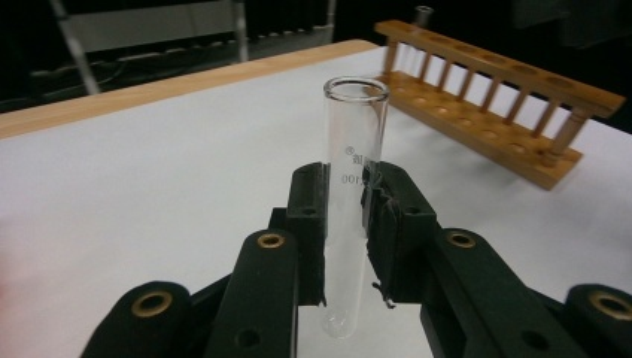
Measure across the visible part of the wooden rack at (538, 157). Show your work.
True size ≈ 9.0 cm
Edge pixels: (471, 147), (502, 57)
Size in pixels = √((502 − 471)² + (147 − 57)²) = 95 px
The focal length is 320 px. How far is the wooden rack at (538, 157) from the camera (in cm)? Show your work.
Distance = focal length × true size ÷ size in pixels = 320 × 9.0 ÷ 95 = 30.3 cm
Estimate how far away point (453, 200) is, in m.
0.280
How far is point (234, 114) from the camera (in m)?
0.363
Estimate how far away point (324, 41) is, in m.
2.374
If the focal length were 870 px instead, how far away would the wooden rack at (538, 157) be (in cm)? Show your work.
Distance = focal length × true size ÷ size in pixels = 870 × 9.0 ÷ 95 = 82.4 cm
